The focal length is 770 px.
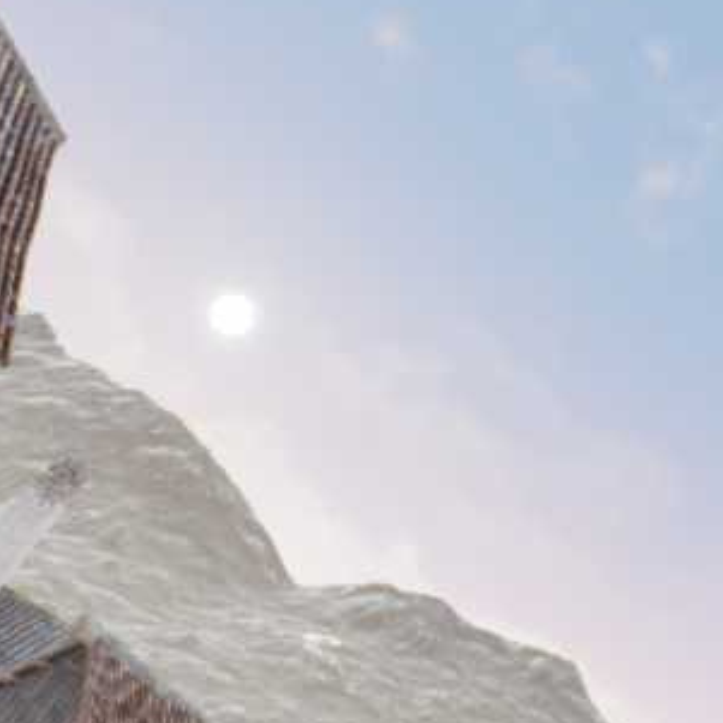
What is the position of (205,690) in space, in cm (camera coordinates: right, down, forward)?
(-1240, 2742, 7241)

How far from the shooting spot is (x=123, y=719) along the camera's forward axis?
541 inches

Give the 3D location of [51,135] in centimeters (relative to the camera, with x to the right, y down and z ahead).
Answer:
(-388, -300, 1034)

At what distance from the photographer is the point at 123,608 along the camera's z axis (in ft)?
280

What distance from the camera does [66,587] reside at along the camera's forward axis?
3148 inches

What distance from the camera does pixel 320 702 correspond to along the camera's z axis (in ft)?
274

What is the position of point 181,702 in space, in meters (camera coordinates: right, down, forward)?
(-3.25, 6.40, 16.40)

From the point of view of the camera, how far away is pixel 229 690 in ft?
247

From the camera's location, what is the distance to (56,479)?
14.9 meters

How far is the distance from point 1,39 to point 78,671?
918 centimetres

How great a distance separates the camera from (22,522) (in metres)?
14.5

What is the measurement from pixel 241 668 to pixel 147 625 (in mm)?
10385

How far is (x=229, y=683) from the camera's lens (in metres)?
76.9

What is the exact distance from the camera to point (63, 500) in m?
15.0
